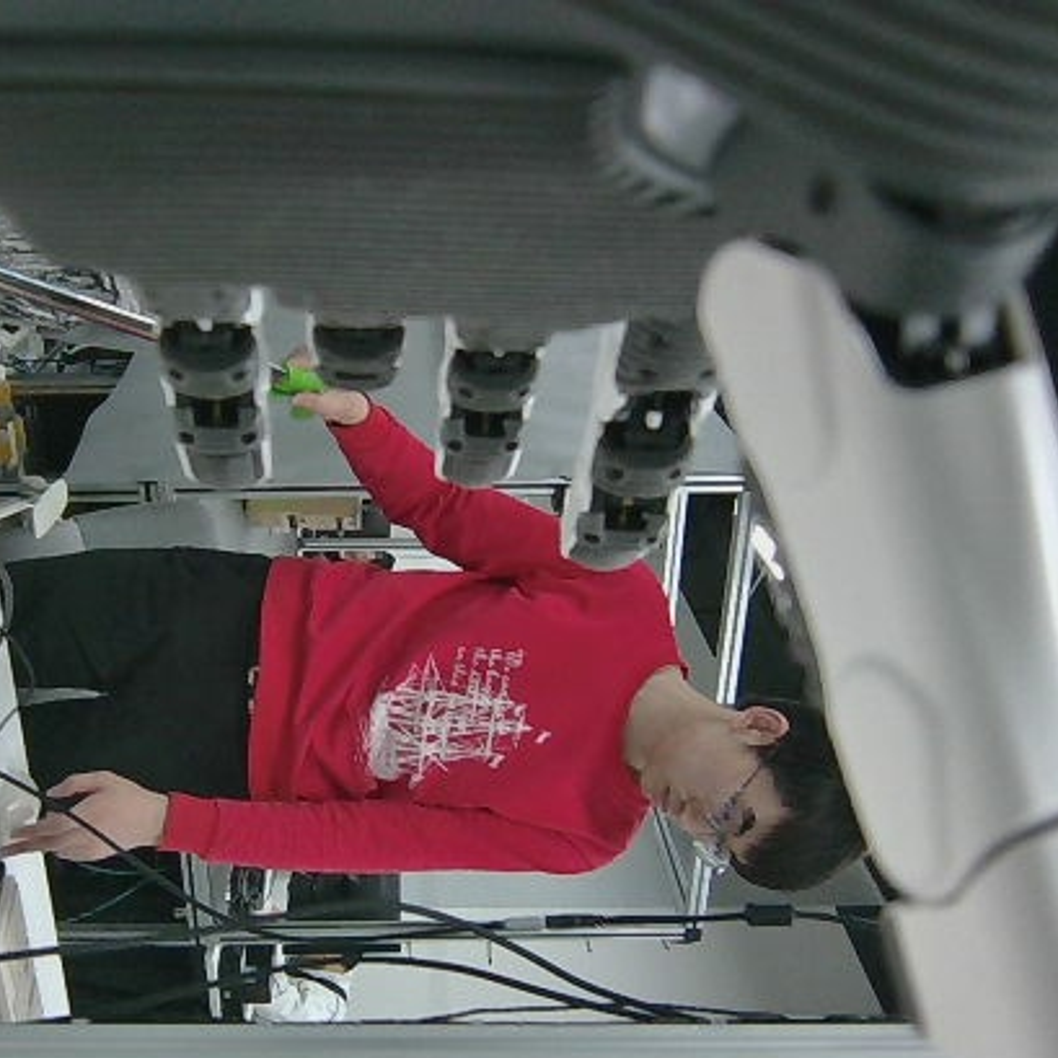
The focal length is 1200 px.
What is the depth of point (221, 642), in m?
1.402
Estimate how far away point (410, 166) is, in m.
0.080
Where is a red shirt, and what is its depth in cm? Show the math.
Location: (435, 723)
Endpoints: (262, 622), (638, 789)
Span in the image = sqrt((638 - 262)^2 + (789 - 622)^2) = 411 px
Real span ≈ 47.4 cm
Depth = focal length * real span / span in the image = 1200 * 47.4 / 411 = 138.4 cm
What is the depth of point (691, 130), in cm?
7.4
